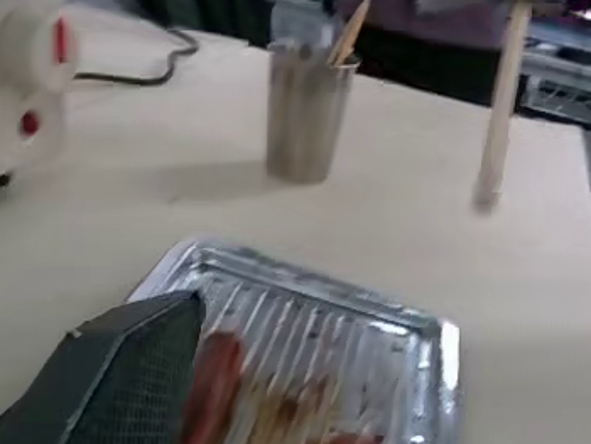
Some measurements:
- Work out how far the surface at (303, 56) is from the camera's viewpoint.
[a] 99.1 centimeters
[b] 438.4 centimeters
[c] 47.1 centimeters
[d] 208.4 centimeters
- c
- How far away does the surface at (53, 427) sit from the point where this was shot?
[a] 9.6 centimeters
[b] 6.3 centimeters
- b
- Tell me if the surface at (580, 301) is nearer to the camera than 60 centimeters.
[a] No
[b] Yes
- b
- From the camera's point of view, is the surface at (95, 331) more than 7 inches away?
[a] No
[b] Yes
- a
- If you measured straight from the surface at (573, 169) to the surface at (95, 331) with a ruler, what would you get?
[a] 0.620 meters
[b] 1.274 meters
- a
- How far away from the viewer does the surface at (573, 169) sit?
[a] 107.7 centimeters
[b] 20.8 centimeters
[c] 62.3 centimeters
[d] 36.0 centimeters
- c
